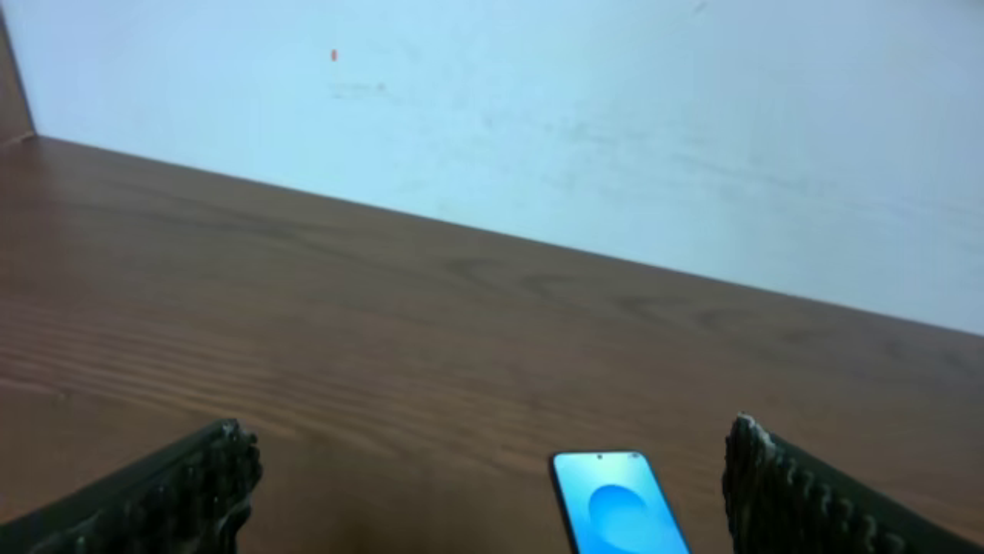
How far away does the phone sit from the point where this was shot? Roughly is fine. Answer: about 0.31 meters
Is the phone on the gripper's right or left side? Answer: right
